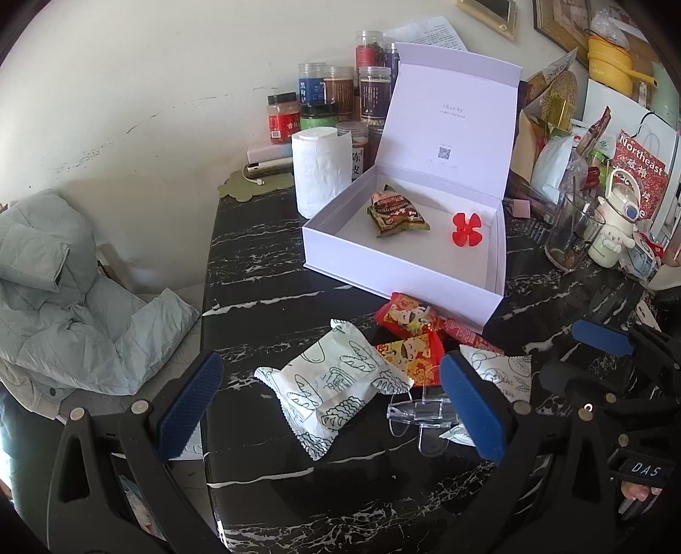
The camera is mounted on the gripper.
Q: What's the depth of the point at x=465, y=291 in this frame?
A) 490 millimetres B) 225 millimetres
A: B
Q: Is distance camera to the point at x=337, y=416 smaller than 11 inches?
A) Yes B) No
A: A
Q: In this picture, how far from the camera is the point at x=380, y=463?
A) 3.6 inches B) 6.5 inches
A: B
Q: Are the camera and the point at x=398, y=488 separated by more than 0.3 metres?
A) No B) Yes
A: A
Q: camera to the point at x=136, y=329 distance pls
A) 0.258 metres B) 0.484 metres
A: B
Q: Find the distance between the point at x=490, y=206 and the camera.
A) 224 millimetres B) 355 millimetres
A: B
